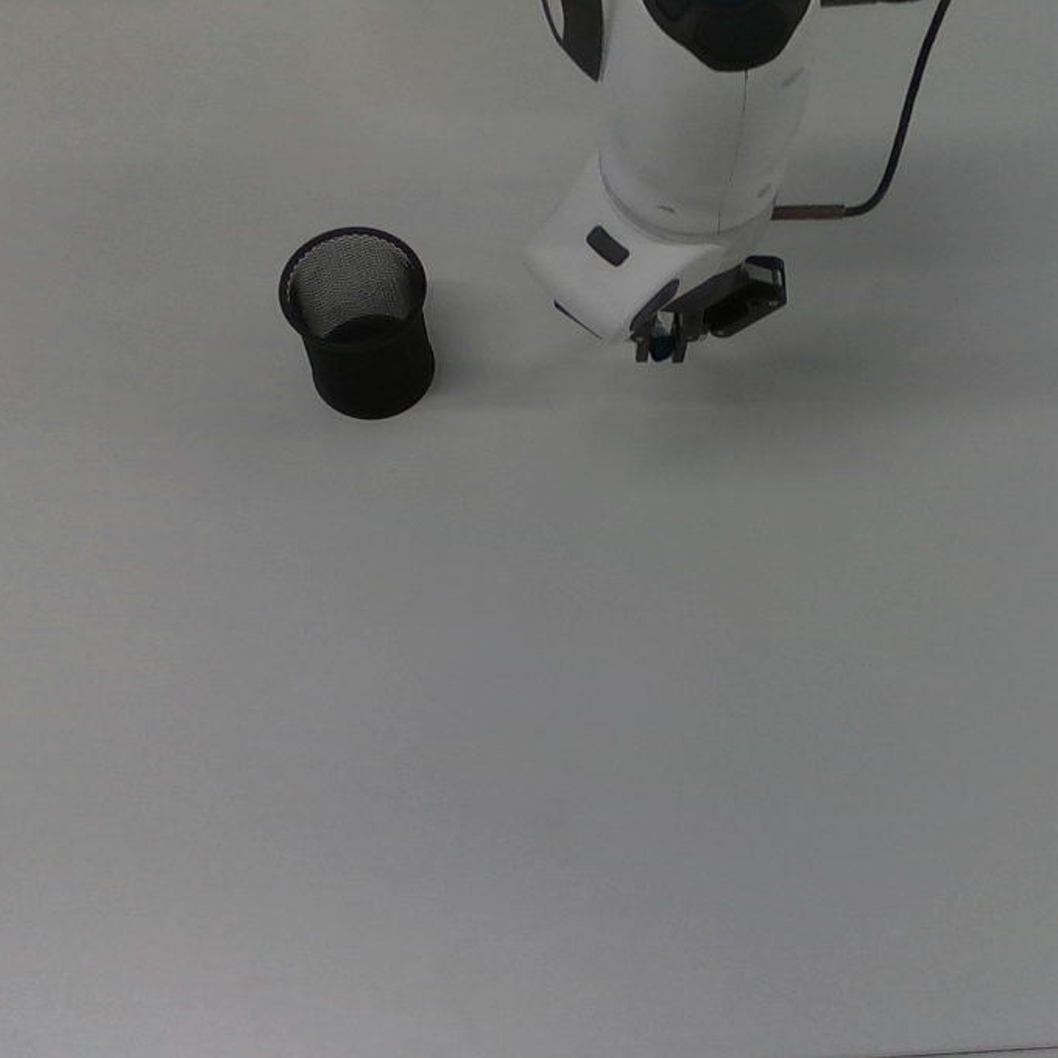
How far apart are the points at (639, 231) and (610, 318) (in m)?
0.042
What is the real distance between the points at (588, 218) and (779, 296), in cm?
16.4
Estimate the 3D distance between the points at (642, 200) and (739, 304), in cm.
18.5
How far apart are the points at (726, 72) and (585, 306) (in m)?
0.152
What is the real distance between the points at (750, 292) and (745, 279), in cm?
2.3
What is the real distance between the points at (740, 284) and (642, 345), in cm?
9.2
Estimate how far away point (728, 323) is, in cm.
80.3
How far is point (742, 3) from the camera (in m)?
0.518
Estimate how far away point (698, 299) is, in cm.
71.5
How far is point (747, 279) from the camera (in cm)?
75.9
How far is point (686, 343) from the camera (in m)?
0.833
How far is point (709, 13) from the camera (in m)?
0.517
